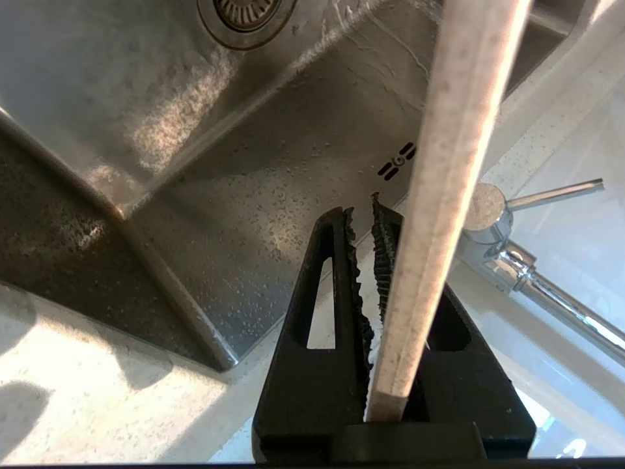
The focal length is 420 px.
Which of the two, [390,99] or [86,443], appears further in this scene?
[390,99]

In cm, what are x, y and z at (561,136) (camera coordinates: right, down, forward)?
(30.2, -11.9, 50.0)

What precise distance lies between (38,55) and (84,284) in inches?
7.28

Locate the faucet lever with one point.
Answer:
(557, 193)

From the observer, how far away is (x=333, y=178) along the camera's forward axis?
419 mm

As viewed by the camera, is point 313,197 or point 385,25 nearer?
point 313,197

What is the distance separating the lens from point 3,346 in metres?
0.155

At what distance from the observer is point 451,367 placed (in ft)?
0.265

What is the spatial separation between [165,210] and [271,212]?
11.0cm

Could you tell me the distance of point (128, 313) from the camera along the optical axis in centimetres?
25.7

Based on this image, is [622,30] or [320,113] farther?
[622,30]

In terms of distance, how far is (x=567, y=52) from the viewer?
44.1cm

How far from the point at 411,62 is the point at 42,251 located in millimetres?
400

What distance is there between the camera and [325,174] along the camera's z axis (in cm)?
42.1

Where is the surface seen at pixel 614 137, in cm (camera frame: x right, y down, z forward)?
(36.7, -11.8, 49.6)

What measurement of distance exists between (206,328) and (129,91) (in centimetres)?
21.6

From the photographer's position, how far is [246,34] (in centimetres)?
40.9

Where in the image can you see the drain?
[243, 10]

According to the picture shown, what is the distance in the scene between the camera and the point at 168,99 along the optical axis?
1.289ft
